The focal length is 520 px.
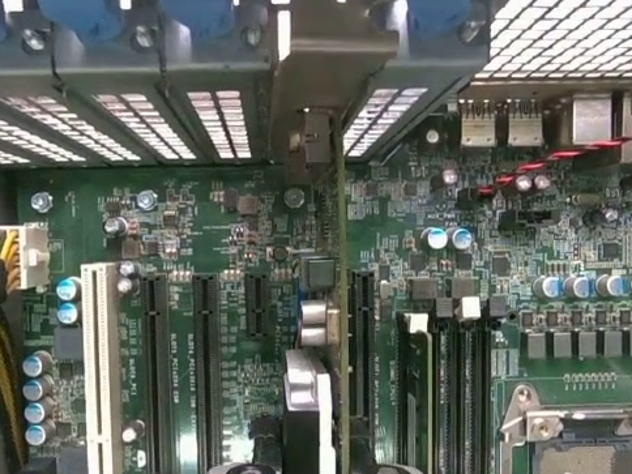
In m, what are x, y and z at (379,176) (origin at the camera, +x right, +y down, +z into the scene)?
(0.025, -0.024, 0.210)

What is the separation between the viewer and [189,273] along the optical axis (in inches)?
7.95

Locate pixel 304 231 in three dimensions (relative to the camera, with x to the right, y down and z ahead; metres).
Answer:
(-0.005, -0.002, 0.207)

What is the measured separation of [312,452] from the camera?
119mm

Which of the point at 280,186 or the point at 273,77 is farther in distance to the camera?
the point at 280,186

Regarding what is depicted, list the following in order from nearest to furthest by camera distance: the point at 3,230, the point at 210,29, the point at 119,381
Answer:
the point at 210,29 < the point at 3,230 < the point at 119,381

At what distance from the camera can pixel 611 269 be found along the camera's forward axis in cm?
21.7

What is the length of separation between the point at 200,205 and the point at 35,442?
0.112 m

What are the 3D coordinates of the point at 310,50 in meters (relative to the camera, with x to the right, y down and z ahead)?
(-0.001, -0.033, 0.092)

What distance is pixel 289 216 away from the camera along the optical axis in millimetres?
207

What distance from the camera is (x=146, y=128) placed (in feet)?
0.462

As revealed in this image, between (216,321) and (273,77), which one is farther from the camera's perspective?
(216,321)

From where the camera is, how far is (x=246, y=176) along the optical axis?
20.6 centimetres

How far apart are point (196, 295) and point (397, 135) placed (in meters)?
0.095

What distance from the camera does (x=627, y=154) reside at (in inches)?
7.40

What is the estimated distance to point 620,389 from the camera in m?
0.216

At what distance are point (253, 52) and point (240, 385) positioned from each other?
0.142 metres

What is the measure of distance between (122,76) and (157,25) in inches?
0.47

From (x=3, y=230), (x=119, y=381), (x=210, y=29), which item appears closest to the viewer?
(x=210, y=29)

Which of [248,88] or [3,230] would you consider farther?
[3,230]

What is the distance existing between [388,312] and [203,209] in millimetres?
85

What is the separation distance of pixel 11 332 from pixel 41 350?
0.015 meters

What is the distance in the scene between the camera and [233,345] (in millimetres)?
203
